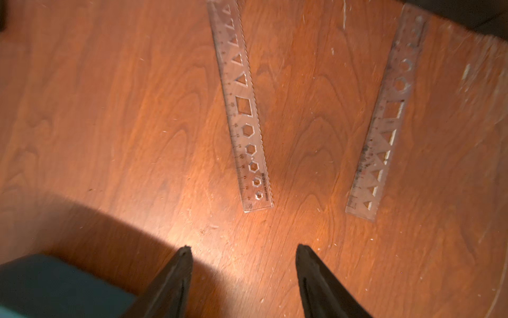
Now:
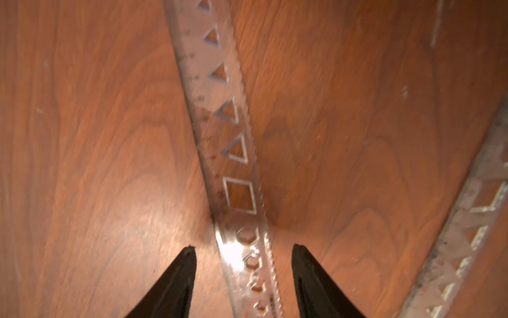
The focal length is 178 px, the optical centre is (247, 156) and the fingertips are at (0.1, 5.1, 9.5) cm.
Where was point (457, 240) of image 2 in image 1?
[378, 138]
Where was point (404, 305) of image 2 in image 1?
[352, 185]
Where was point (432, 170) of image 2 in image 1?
[355, 94]
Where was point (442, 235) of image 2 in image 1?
[368, 135]
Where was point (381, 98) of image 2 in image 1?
[320, 54]
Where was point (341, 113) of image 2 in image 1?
[298, 61]
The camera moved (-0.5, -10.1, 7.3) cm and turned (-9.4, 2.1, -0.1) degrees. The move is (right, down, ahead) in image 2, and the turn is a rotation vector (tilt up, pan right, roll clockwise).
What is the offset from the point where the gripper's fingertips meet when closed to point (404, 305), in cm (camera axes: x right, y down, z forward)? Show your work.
In image 1: (352, 185)
Lens distortion: small
With the camera's turn undone = (352, 185) rotated by (9.4, -2.1, 0.1) degrees = (342, 155)
Disparity in y = 155 − 305 = -150 px
Pixels from centre = 155 − 156 = -1 px
Depth = (focal length × move down − pixels from centre × move ahead) / disparity = (178 × (-10.1) − (-1) × 7.3) / (-150) = (-1797.8 − (-7.3)) / (-150) = -1790.5 / (-150) = 11.9 cm
Right of the camera ≈ 10.5 cm
Down from the camera ≈ 9.2 cm
From the fingertips = (right, down, depth) − fingertips = (10.5, 9.2, 11.9) − (0.1, 5.1, 9.5) = (10.4, 4.1, 2.4) cm
Between the fingers? no
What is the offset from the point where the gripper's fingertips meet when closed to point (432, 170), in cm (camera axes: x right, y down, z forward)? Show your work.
In image 1: (355, 94)
Lens distortion: small, but non-square pixels can throw off triangulation
Depth ≈ 11.1 cm
Right of the camera = (x − centre x) × depth / focal length = (432 − 247) × 11.1 / 178 = 11.5 cm
Down from the camera = (y − centre y) × depth / focal length = (170 − 156) × 11.1 / 178 = 0.9 cm
From the fingertips = (right, down, depth) − fingertips = (11.5, 0.9, 11.1) − (0.1, 5.1, 9.5) = (11.4, -4.2, 1.6) cm
Between the fingers? no
